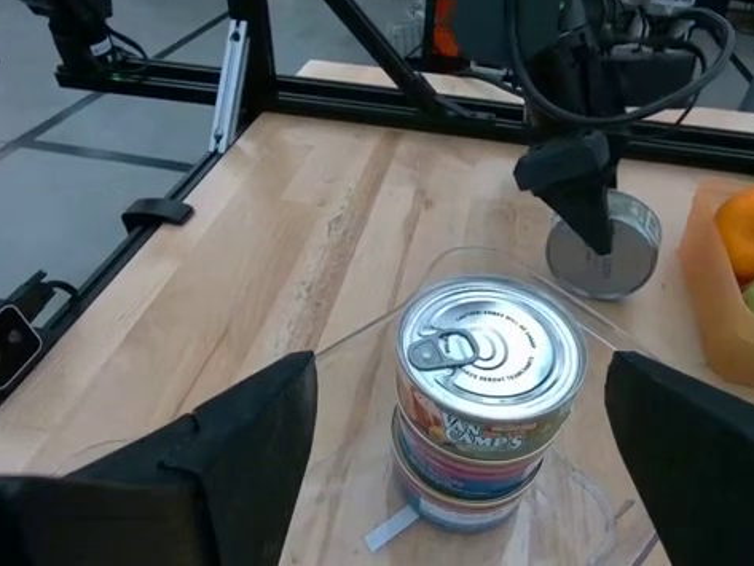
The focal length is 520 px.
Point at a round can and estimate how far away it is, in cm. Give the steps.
Position in the image: (606, 278)
Endpoints: (553, 275), (658, 222)
Size in pixels = sqrt((658 - 553)^2 + (275 - 222)^2) = 118 px
Real size: about 8.9 cm
Distance from the camera = focal length * real size / size in pixels = 520 * 8.9 / 118 = 39.2 cm
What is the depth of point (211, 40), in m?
3.136
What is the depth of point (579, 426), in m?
0.336
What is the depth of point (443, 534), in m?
0.281
